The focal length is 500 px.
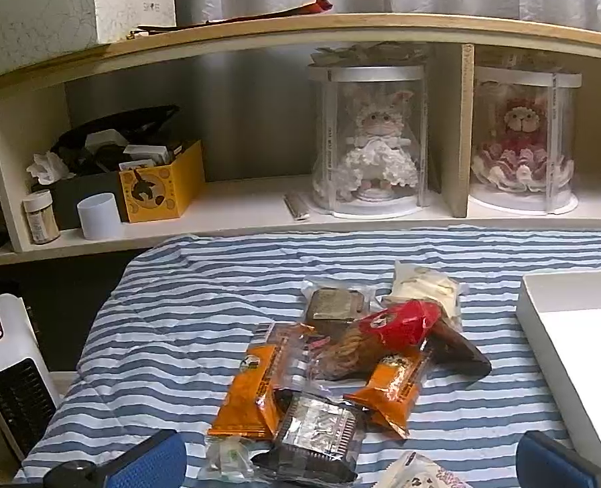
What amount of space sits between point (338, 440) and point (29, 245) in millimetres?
653

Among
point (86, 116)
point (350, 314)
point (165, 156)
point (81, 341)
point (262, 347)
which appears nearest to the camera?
point (262, 347)

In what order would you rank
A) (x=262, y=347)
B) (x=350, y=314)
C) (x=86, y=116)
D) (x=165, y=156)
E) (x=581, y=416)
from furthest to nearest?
(x=86, y=116) > (x=165, y=156) > (x=350, y=314) > (x=262, y=347) > (x=581, y=416)

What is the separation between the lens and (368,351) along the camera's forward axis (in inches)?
16.78

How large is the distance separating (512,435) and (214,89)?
2.627ft

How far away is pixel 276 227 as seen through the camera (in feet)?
2.331

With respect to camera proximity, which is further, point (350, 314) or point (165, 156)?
point (165, 156)

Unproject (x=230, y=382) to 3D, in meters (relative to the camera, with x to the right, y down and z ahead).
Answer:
(-0.064, 0.124, 0.438)

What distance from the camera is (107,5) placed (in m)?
0.579

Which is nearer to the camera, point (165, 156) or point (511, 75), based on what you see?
point (511, 75)

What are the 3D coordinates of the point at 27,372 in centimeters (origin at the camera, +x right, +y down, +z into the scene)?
(-35.7, 15.1, 56.2)

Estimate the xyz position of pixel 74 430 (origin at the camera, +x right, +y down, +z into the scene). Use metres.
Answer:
(-0.197, 0.151, 0.376)

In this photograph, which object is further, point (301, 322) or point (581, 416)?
point (301, 322)

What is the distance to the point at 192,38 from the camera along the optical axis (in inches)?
23.65

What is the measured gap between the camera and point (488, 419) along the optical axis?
38.5cm

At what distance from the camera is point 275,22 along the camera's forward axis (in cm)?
58.6

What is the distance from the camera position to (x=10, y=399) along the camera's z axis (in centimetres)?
55.1

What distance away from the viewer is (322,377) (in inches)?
17.19

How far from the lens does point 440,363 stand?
0.449 metres

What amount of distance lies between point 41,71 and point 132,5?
16.1 cm

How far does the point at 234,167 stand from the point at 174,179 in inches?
8.76

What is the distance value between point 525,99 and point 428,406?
0.536 metres

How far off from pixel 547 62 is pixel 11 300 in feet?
2.859
